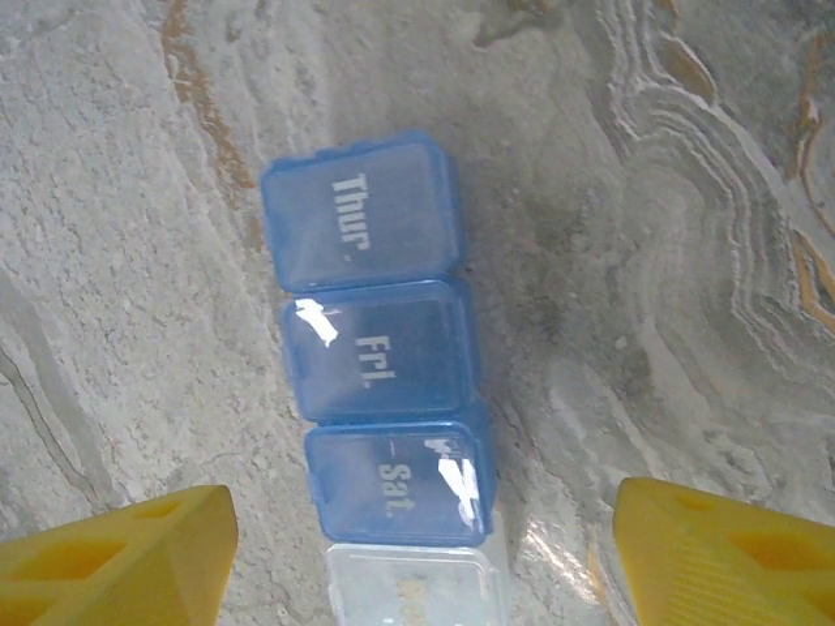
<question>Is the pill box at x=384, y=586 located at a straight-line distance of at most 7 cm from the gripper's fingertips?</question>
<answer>yep</answer>
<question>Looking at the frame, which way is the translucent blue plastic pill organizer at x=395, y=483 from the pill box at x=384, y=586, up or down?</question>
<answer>up</answer>
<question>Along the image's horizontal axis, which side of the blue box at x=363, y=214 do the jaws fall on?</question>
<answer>right</answer>
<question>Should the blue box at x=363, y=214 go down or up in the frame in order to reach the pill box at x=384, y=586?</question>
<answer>down</answer>
